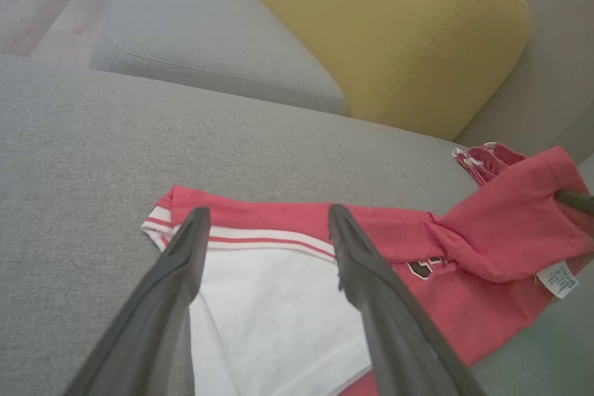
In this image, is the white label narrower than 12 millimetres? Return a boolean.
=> false
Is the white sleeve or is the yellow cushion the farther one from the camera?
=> yellow cushion
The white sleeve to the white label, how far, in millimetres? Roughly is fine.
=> 267
